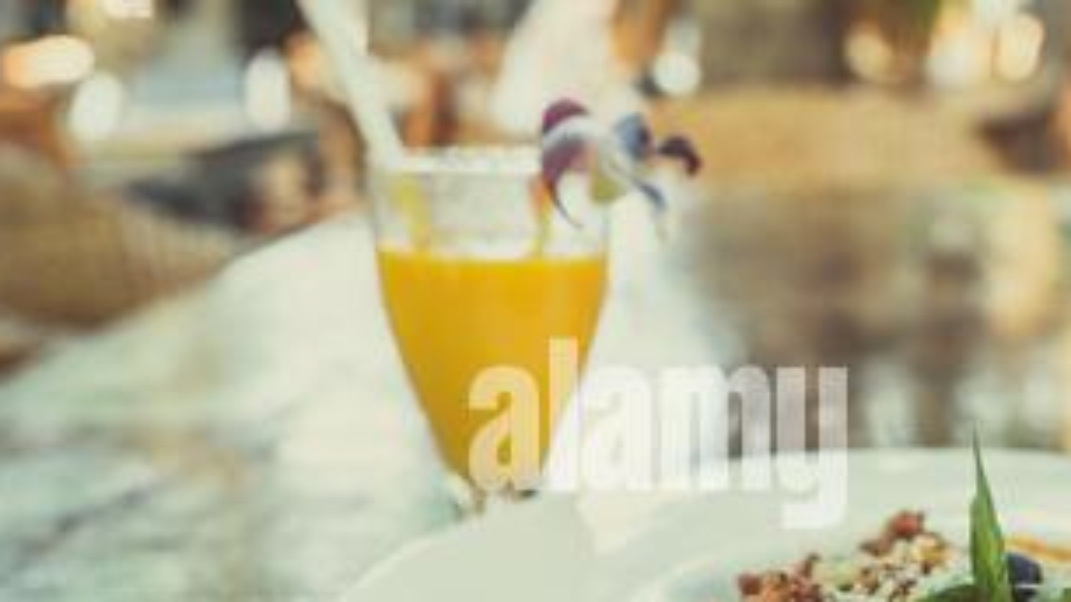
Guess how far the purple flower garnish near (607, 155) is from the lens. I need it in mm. 871 mm.
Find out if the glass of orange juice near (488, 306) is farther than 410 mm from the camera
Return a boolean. True
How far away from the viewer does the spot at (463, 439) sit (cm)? 94.4 cm.
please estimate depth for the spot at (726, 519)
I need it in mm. 856 mm.
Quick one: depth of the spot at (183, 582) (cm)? 91.4 cm.
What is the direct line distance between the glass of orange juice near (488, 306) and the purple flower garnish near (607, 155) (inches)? 3.4 in.
